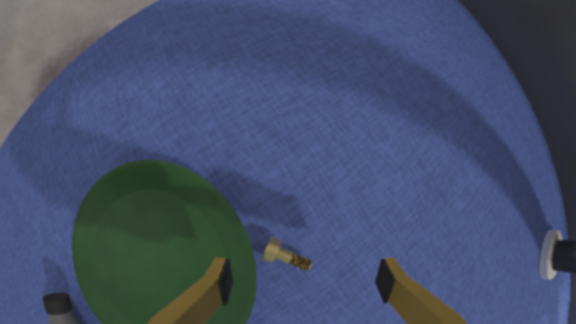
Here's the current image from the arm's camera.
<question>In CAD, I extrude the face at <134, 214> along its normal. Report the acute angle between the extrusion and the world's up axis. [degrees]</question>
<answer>0 degrees</answer>
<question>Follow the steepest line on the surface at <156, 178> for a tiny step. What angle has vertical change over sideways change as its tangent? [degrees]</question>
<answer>25 degrees</answer>
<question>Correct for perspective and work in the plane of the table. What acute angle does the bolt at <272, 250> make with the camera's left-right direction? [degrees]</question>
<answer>25 degrees</answer>
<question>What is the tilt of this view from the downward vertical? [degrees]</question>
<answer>13 degrees</answer>
